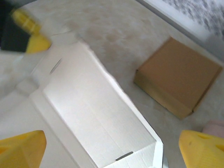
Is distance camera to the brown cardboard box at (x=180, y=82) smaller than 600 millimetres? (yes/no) Yes
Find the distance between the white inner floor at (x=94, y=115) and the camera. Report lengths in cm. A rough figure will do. Roughly 24 centimetres.
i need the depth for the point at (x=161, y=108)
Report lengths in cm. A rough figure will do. I'd say 34 centimetres.
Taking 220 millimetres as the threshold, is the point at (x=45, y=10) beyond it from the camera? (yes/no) Yes
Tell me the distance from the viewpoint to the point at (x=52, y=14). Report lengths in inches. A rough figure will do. I'd say 20 inches.
